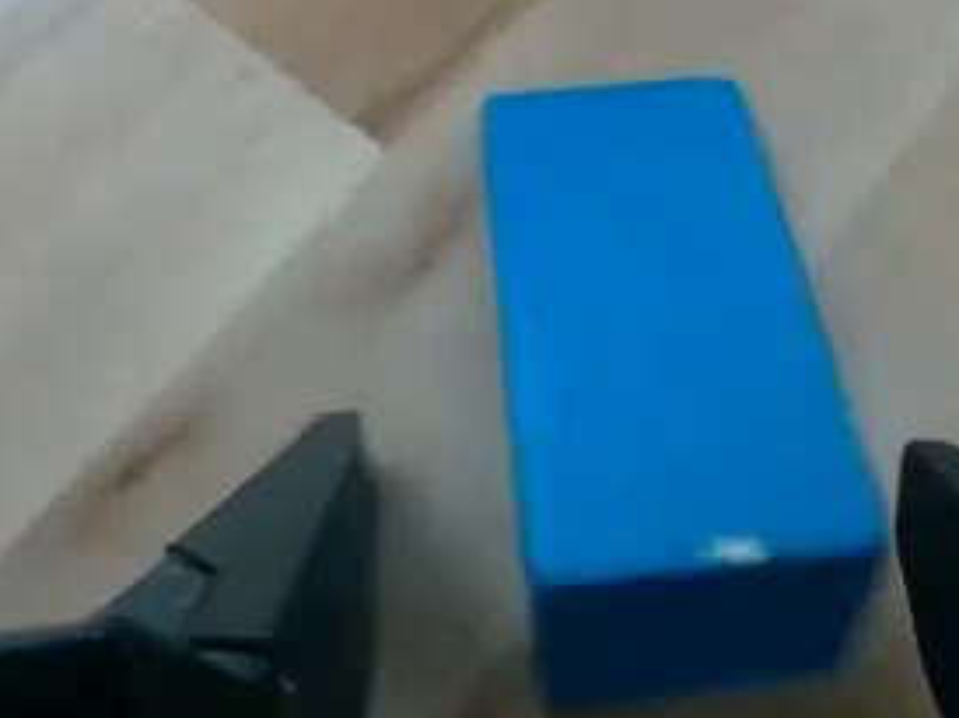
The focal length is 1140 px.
Measure the width of the blue bar block from the image. (Unit: inches) Answer in JSON.
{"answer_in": 1.1}
Can you estimate how long the blue bar block is in inches? Answer in JSON.
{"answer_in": 2.4}
